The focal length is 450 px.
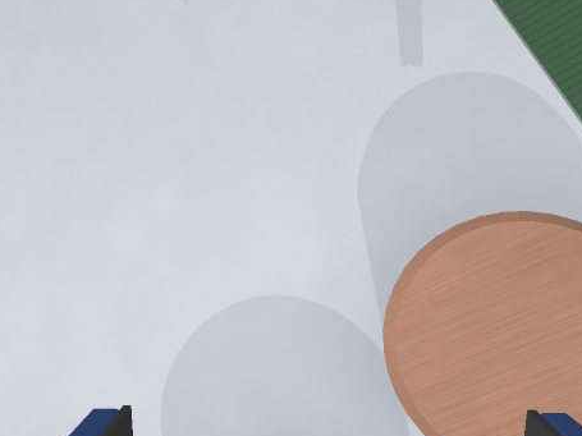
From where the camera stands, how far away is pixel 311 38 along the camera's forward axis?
0.21 m

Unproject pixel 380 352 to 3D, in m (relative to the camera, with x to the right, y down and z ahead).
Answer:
(0.036, 0.055, 0.178)

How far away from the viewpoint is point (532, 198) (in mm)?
176

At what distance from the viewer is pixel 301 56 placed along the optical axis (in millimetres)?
209

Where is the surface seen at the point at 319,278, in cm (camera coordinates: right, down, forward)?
(1.2, 2.6, 18.9)

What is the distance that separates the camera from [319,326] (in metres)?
0.18

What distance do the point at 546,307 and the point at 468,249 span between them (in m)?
0.03

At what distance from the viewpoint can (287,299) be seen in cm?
19.0

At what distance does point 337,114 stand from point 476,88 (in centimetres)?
5.7

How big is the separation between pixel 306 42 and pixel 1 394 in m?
0.22

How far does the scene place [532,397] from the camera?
0.13 m

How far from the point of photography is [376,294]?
0.597 ft

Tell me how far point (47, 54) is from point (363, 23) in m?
0.17

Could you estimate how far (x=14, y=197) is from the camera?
23.1 centimetres
